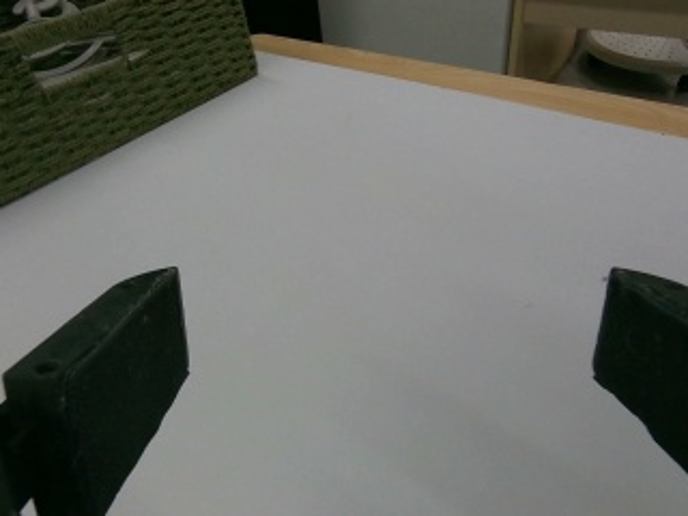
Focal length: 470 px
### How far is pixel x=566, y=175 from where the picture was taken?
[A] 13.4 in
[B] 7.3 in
[A]

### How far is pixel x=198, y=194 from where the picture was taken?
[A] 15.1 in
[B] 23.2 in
[A]

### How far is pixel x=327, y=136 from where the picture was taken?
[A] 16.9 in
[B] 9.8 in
[A]

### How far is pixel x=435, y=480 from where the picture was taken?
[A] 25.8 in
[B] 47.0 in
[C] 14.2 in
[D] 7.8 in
[D]

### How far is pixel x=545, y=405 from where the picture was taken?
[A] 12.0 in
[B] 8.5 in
[B]

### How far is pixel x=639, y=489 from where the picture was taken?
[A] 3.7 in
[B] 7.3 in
[B]

